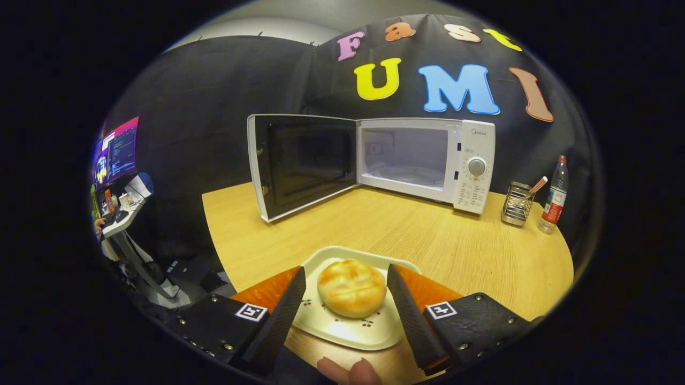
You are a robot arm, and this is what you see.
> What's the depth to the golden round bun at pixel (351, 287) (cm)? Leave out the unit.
13.8
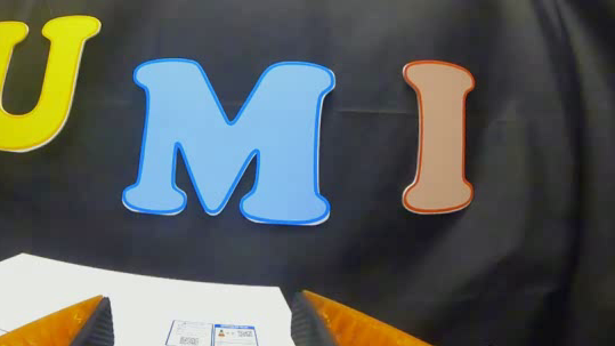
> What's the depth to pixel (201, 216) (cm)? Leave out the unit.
55.8
